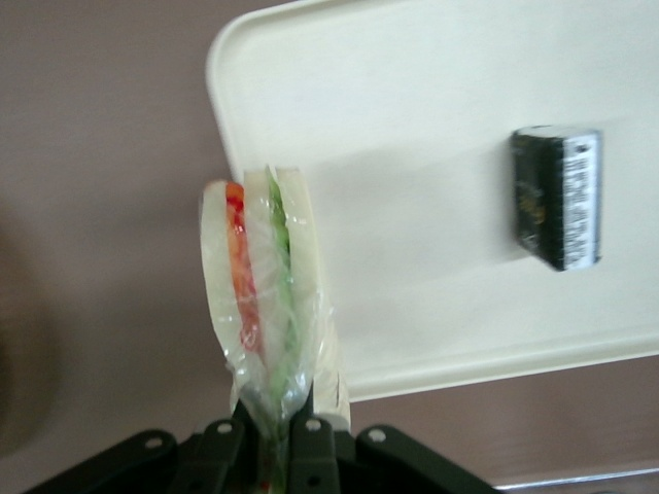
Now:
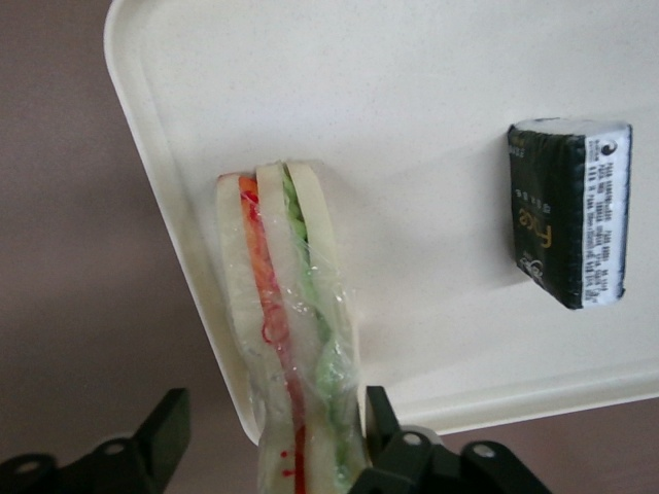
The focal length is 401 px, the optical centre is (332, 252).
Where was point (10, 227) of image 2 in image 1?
[122, 205]
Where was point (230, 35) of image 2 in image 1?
[299, 60]
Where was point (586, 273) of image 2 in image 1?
[567, 243]
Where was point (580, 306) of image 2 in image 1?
[563, 269]
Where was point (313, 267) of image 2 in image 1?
moved
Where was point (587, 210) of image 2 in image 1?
[566, 194]
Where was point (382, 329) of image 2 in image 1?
[407, 294]
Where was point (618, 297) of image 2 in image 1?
[594, 263]
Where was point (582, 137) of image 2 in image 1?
[561, 139]
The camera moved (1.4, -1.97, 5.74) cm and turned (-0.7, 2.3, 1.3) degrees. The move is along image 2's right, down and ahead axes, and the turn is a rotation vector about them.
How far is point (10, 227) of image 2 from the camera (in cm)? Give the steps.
In image 1: (122, 205)
Lens distortion: small
Corrected for the turn = (122, 205) rotated by (0.7, -2.3, -1.3) degrees = (100, 204)
Parallax in x = 100 − 10 = 90 px
Pixels from centre = 100 − 332 = -232 px
Depth = (focal length × move right − pixels from centre × move ahead) / parallax = (401 × 1.4 − (-232) × 5.74) / 90 = (561.4 − (-1331.68)) / 90 = 1893.08 / 90 = 21.0 cm
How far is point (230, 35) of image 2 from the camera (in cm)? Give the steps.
In image 1: (299, 60)
Lens distortion: small
Corrected for the turn = (299, 60) rotated by (0.7, -2.3, -1.3) degrees = (278, 54)
Parallax in x = 278 − 230 = 48 px
Pixels from centre = 278 − 332 = -54 px
Depth = (focal length × move right − pixels from centre × move ahead) / parallax = (401 × 1.4 − (-54) × 5.74) / 48 = (561.4 − (-309.96)) / 48 = 871.36 / 48 = 18.2 cm
